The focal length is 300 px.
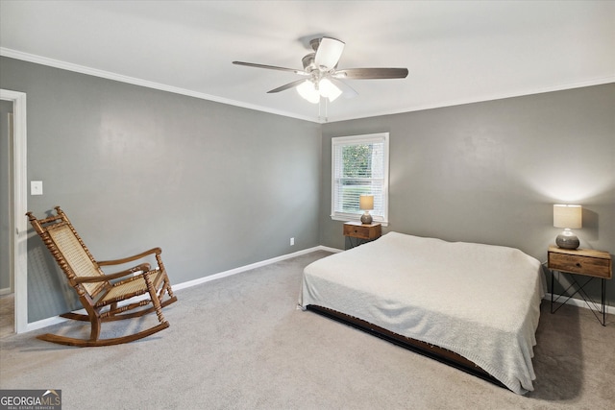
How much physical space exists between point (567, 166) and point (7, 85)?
5400mm

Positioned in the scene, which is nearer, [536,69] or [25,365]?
[25,365]

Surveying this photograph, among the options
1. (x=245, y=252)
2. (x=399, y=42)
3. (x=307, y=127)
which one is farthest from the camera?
(x=307, y=127)

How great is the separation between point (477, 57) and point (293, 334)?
2.84 meters

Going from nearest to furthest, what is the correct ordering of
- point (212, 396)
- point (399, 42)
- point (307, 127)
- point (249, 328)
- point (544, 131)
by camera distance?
point (212, 396)
point (399, 42)
point (249, 328)
point (544, 131)
point (307, 127)

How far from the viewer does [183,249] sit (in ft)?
12.0

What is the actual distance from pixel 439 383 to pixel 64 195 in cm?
349

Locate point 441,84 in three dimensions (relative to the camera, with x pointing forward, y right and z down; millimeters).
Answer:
(3238, 1449, -1309)

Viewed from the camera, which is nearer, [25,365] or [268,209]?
[25,365]

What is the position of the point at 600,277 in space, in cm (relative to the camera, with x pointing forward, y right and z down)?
(299, 292, 73)

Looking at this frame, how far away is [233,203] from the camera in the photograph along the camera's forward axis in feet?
13.7

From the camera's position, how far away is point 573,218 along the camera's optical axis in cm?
295

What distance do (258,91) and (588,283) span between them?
13.8ft

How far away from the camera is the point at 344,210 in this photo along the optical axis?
5.24 m

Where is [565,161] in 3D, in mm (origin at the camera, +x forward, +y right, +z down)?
(3264, 2810, -471)

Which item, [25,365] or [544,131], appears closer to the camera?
[25,365]

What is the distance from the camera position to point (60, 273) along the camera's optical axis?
2799 mm

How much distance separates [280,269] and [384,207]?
1.87 meters

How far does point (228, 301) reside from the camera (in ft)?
10.8

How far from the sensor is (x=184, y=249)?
3662mm

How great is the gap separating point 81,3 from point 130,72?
4.03 feet

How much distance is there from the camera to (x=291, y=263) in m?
4.70

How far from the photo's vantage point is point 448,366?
2.18 metres
